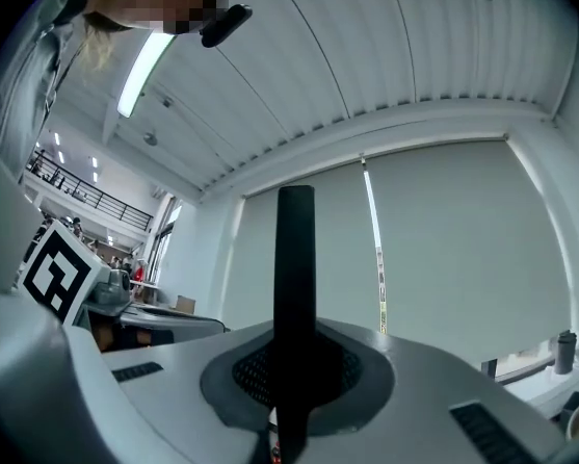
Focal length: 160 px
Estimate, in the real 3D scene, the distance from point [295, 176] to point [332, 252]. 1.15 m
Depth estimate for point [213, 301], please. 1.80 m
Depth of point [212, 119] from the viewer? 1.62 m
Ranking point [438, 185] and point [220, 206] by distance from the camera, which comes out farther? point [220, 206]
So how far away from us is point [295, 176] in this picture? 2.00 m
Estimate the camera's range to point [332, 252]. 1.38 m
In this picture, how far from the camera is point [271, 185]? 2.22 m
What's the straight distance from point [213, 301] over to point [438, 185]? 2.76 m
